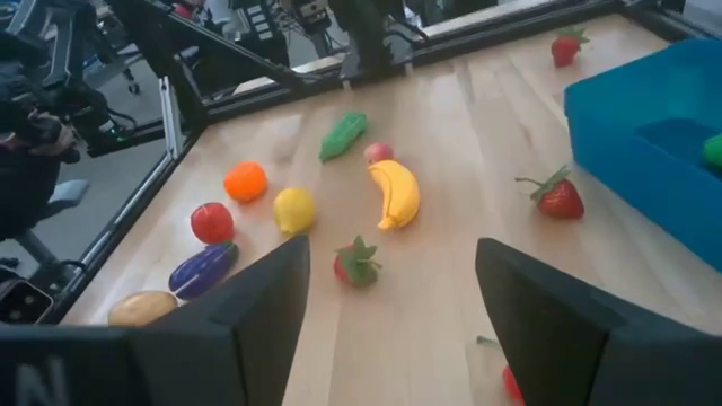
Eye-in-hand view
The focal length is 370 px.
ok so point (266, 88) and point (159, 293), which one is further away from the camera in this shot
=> Point (266, 88) is further away.
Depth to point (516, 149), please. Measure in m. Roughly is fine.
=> The camera is 0.38 m from point (516, 149).
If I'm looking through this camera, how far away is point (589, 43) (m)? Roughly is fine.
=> It's 0.49 m away.
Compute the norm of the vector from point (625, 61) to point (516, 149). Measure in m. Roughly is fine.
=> ~0.20 m
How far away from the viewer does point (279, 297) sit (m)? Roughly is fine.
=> 0.07 m from the camera.
